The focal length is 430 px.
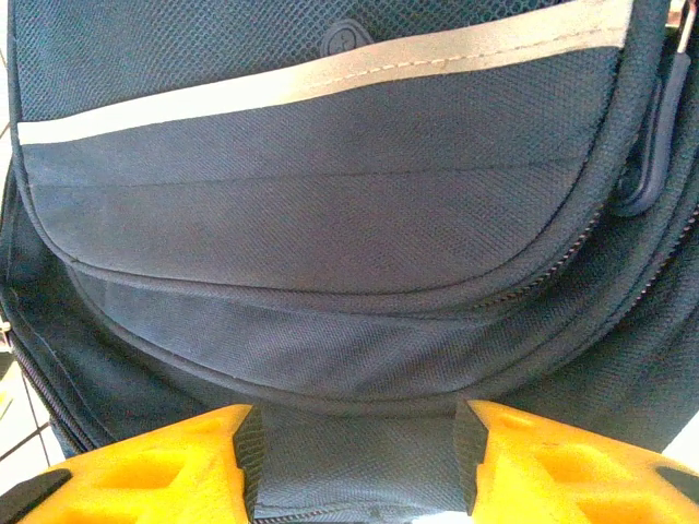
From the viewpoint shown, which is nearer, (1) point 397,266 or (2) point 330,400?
(1) point 397,266

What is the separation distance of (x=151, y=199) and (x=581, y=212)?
130 millimetres

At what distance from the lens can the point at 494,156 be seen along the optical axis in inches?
3.49

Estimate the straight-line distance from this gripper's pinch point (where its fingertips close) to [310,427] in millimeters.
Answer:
36

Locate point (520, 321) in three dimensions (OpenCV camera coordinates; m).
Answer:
(0.040, 0.013, 0.100)

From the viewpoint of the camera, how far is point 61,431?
15.0 centimetres

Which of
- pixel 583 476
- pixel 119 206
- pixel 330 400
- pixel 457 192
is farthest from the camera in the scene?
pixel 119 206

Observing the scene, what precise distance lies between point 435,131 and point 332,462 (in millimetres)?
88

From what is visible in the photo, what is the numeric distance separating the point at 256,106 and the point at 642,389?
0.12 m

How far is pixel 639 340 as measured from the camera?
89 millimetres

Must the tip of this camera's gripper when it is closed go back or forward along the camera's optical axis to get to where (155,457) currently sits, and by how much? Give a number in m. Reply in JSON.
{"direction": "back", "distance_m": 0.022}

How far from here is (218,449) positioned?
2.84 inches

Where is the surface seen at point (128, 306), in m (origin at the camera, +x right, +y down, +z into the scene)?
(-0.084, 0.015, 0.162)

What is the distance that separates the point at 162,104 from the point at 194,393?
9.9 centimetres

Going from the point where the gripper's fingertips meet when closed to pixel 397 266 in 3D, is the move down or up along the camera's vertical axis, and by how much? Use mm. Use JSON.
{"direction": "up", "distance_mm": 34}

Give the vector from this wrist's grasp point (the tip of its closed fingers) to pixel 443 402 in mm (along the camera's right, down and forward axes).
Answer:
(22, 0, 16)

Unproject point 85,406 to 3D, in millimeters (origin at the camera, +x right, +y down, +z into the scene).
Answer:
(-94, 50, 152)

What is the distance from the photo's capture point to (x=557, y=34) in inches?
3.28

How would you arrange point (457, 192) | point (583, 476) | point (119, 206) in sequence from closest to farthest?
point (583, 476), point (457, 192), point (119, 206)

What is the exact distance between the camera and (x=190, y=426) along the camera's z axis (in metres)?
0.08

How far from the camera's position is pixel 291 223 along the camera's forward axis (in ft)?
0.38

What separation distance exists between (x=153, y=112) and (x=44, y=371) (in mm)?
102

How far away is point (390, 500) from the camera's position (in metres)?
0.11

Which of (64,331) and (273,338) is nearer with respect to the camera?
(273,338)

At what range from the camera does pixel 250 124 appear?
0.392 feet

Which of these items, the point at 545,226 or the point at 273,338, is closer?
the point at 545,226

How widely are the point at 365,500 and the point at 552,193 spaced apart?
0.293ft
